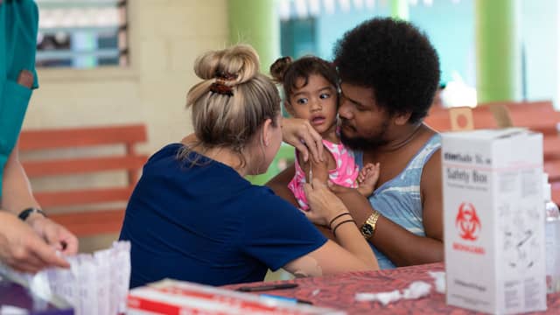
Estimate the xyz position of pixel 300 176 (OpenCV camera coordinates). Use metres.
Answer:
(0.06, 0.05, 2.51)

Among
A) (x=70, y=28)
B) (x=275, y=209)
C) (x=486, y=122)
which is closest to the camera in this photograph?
(x=275, y=209)

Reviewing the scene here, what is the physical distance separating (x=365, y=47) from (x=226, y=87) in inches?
16.1

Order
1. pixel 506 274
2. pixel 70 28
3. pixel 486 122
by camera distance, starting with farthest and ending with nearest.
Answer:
pixel 70 28, pixel 486 122, pixel 506 274

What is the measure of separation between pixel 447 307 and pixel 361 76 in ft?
2.90

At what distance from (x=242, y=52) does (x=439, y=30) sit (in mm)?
4698

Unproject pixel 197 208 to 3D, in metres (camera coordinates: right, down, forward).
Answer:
(-0.18, 0.11, 1.93)

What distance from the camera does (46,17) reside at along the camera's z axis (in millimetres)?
5219

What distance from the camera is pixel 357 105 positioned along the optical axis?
2.28 m

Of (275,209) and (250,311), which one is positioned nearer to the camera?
(250,311)

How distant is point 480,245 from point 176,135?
4.01m

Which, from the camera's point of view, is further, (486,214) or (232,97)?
(232,97)

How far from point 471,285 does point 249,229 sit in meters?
0.58

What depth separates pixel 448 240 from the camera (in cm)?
148

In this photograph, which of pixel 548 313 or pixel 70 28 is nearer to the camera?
pixel 548 313

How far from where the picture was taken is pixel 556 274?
1598 mm

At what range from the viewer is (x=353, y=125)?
2.30 meters

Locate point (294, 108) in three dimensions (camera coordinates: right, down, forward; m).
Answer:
(0.04, -0.15, 2.72)

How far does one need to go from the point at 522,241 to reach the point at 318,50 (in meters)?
5.00

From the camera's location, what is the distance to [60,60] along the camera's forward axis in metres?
5.20

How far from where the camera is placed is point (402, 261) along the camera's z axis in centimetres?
212

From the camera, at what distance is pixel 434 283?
163 centimetres

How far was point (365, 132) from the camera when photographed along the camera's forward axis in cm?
230
